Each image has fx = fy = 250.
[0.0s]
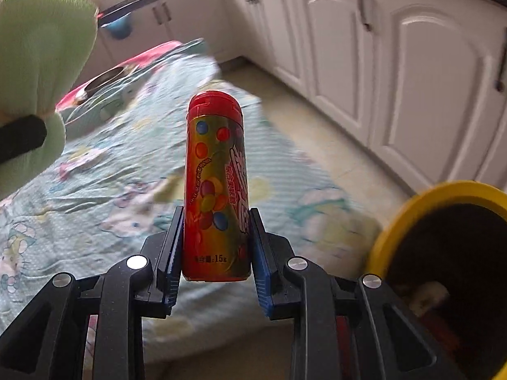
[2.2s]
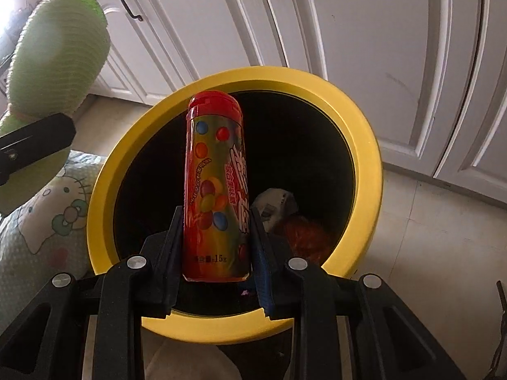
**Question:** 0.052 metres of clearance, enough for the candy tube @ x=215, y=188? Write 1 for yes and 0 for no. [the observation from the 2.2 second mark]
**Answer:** 1

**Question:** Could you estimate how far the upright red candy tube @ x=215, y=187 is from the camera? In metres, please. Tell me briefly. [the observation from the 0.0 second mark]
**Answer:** The camera is 0.10 metres from the upright red candy tube @ x=215, y=187.

